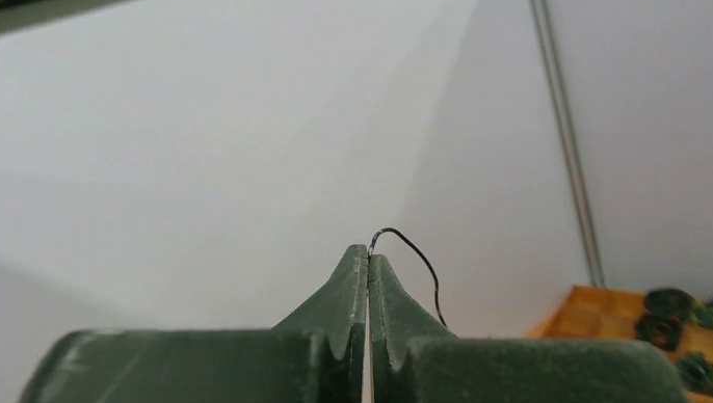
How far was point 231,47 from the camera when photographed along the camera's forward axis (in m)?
0.69

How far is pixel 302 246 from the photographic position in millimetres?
792

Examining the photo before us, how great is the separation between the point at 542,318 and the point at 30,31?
113.7 centimetres

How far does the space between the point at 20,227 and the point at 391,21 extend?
0.65m

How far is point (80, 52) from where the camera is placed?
1.988 feet

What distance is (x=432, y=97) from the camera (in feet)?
2.84

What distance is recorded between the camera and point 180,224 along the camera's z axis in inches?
27.42

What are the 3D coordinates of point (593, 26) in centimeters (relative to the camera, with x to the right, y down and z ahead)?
(47.6, -35.1, 87.9)

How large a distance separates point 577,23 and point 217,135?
750 millimetres

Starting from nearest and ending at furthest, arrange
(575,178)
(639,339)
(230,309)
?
(230,309)
(639,339)
(575,178)

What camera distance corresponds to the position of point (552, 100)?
1.01m

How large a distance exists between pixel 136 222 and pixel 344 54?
0.43 metres

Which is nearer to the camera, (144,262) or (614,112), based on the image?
(144,262)

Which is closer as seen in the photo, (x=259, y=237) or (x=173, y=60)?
(x=173, y=60)

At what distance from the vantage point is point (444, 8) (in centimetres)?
84.7

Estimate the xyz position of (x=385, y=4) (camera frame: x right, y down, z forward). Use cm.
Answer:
(5.1, -34.8, 79.2)

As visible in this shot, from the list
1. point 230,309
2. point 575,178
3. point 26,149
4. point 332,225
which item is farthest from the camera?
point 575,178

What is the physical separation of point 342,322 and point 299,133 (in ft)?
2.28

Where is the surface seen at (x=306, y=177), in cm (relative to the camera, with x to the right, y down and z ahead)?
(-8.6, -4.2, 77.7)

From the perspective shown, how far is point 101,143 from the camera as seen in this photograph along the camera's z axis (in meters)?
0.63

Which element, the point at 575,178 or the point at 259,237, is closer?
the point at 259,237

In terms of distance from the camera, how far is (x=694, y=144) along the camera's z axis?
814mm

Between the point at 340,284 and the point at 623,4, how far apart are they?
3.116ft
